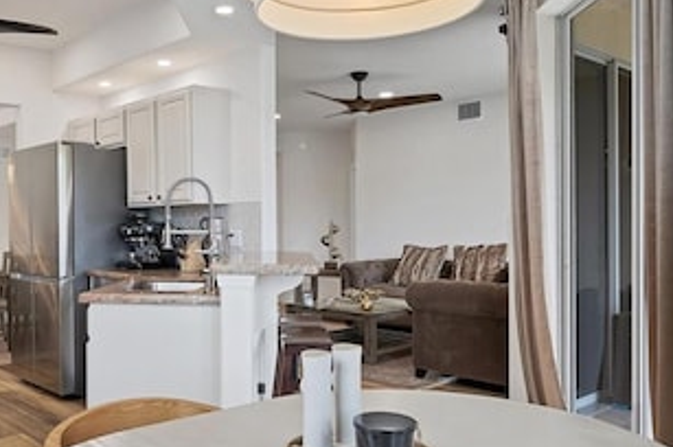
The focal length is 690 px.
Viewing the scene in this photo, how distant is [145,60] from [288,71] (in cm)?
201

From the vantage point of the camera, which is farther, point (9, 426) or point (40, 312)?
point (40, 312)

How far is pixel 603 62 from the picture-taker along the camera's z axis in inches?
159

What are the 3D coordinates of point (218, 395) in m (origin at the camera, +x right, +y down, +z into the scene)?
(-0.61, 0.88, 3.41)

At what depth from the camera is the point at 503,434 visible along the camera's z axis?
1531mm

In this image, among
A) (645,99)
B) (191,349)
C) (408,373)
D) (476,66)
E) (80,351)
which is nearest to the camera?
(645,99)

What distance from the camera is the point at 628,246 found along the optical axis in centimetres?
370

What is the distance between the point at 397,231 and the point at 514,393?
4.89m

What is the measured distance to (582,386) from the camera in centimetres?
417

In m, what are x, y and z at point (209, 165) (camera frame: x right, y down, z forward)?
(-0.92, -0.41, 4.87)

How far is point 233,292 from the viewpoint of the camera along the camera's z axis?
333cm

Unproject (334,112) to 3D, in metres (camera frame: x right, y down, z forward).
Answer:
(-0.07, -1.38, 8.87)

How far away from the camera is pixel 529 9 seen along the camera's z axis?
13.7 feet

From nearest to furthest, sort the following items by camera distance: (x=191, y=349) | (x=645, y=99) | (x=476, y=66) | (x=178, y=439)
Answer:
(x=178, y=439) → (x=645, y=99) → (x=191, y=349) → (x=476, y=66)

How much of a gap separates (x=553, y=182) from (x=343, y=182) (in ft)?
21.4

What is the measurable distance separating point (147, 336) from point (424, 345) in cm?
261

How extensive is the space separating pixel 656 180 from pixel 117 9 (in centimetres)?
365

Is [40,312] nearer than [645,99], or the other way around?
[645,99]

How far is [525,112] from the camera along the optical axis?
4201 millimetres

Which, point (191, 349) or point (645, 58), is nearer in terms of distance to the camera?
point (645, 58)

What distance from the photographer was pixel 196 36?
4467 millimetres

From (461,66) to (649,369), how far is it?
4.67 meters

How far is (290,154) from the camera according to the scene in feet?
33.9
